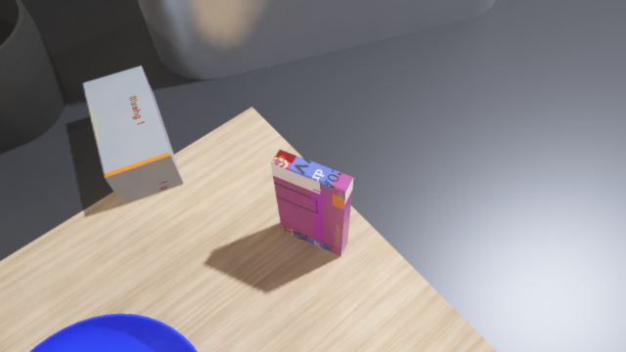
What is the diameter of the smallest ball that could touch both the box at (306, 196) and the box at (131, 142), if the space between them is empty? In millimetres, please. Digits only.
74
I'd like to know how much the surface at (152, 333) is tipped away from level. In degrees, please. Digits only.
55
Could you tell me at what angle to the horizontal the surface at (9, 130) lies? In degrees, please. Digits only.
82
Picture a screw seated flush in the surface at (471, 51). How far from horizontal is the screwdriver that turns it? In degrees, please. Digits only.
90
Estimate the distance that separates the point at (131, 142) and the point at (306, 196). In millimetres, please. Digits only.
122
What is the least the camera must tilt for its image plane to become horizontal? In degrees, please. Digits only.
33
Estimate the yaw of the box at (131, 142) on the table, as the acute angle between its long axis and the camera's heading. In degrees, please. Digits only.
21
